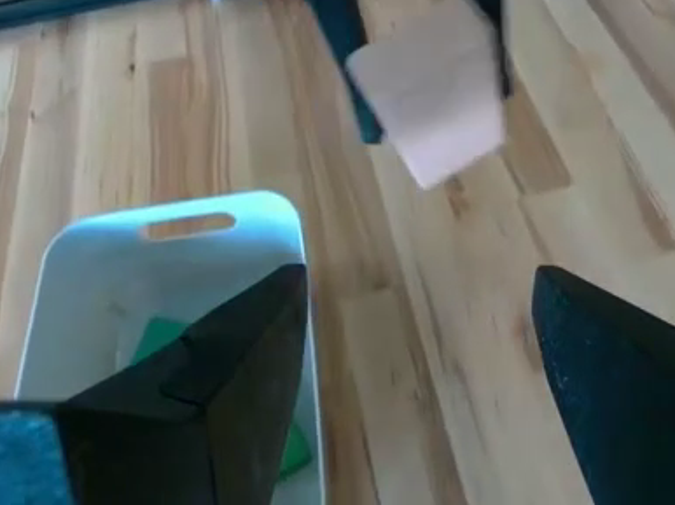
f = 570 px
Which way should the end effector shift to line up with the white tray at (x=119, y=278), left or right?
Left.
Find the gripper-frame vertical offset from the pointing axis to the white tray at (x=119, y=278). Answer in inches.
4.5 in down.
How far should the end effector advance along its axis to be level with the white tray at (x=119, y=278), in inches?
About 8.6 in.
